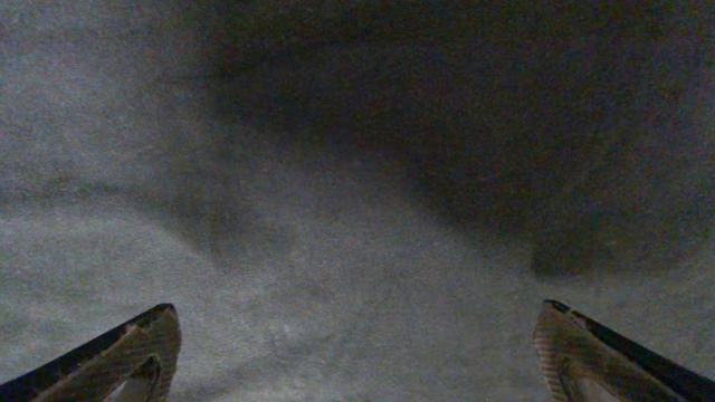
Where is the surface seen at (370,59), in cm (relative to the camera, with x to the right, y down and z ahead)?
(0.4, -3.7, 9.5)

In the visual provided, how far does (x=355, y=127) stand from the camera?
101mm

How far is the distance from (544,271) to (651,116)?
52 millimetres

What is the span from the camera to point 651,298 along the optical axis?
11.4 cm

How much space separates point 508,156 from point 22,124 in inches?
5.49

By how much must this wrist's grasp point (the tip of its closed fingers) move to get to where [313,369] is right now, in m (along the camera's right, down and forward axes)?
(-0.014, 0.025, 0.032)

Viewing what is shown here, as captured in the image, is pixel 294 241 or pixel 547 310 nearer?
pixel 547 310

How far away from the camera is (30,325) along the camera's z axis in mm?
124

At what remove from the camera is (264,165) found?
105 mm

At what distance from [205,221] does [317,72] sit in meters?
0.06

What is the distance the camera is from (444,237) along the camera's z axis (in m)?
0.11

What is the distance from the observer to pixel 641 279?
0.368ft

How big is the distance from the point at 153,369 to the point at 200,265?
0.04 metres

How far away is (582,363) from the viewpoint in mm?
75

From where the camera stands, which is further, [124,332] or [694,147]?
[694,147]

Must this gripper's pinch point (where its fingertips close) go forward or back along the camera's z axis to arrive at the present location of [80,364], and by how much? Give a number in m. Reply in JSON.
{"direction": "back", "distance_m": 0.030}

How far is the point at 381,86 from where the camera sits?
9.7 centimetres

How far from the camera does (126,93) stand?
100mm

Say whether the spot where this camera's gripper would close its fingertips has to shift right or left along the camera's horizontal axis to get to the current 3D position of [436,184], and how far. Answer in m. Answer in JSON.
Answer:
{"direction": "right", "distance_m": 0.024}

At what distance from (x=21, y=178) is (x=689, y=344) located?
218 mm

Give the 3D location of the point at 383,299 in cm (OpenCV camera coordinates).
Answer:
(1.0, 3.3, 11.7)

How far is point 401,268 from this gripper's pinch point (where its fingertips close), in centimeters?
2.8

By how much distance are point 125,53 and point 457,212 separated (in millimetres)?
102

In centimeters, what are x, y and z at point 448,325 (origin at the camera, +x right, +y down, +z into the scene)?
(3.1, 4.2, 12.0)
